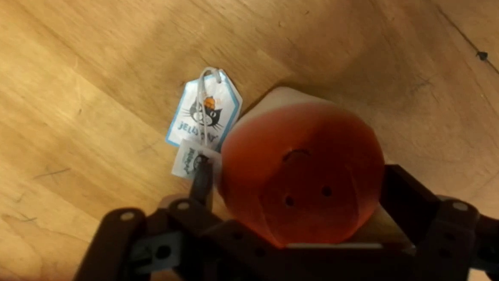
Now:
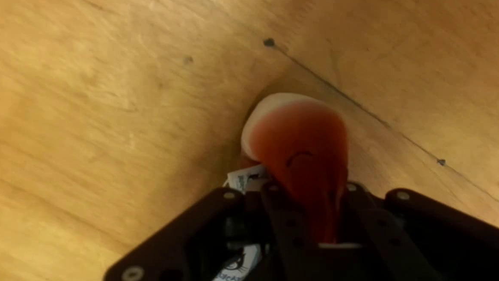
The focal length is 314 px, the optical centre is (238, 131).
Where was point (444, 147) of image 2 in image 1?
[491, 37]
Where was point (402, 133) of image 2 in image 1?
[441, 7]
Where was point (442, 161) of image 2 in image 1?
[483, 55]
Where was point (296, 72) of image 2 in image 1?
out of view
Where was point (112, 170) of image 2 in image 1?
out of view
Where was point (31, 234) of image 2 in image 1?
[13, 44]
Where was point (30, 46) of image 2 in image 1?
out of view
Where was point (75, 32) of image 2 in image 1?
out of view
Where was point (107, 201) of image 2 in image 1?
[91, 24]
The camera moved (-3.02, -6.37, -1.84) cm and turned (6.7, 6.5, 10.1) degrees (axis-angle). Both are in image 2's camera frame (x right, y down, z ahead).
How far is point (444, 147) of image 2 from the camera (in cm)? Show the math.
Same point in image 1: (491, 37)
Lens distortion: small
With the camera's turn undone = (491, 37) rotated by (-6.7, -6.5, -10.1) degrees = (416, 46)
Parallax in y = 46 - 147 = -101 px
Pixels from centre = 46 - 131 = -85 px
Depth = (focal length · move down - pixels from centre · move ahead) / parallax = (314 · (-6.37) - (-85) · (-1.84)) / (-101) = (-2000.18 - 156.4) / (-101) = -2156.58 / (-101) = 21.4 cm
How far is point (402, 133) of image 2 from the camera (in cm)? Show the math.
Same point in image 1: (441, 7)
Lens distortion: small
With the camera's turn undone = (441, 7) rotated by (-6.7, -6.5, -10.1) degrees = (368, 26)
Parallax in y = 26 - 133 = -107 px
Pixels from centre = 26 - 131 = -105 px
Depth = (focal length · move down - pixels from centre · move ahead) / parallax = (314 · (-6.37) - (-105) · (-1.84)) / (-107) = (-2000.18 - 193.2) / (-107) = -2193.38 / (-107) = 20.5 cm
